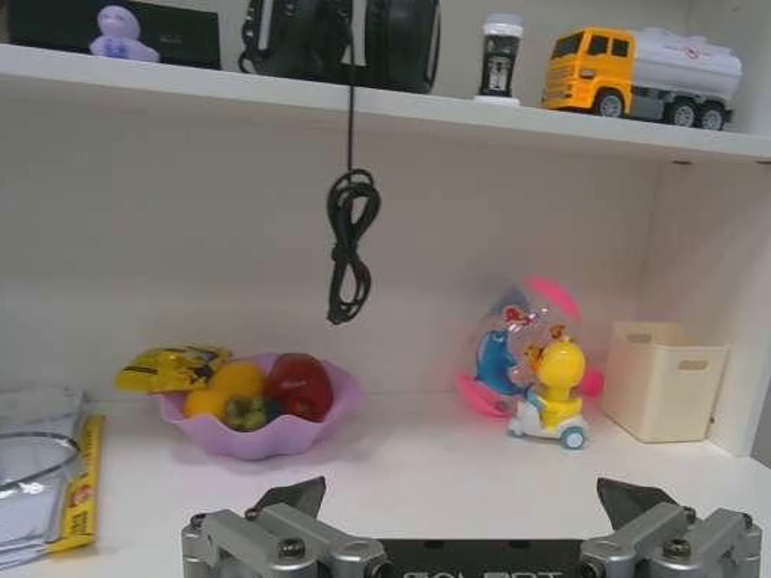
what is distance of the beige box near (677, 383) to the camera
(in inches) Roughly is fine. About 26 inches
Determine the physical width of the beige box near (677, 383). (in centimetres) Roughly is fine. About 13 centimetres
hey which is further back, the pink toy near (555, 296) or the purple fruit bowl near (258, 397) The pink toy
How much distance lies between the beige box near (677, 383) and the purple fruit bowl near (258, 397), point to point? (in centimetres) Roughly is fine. About 46 centimetres
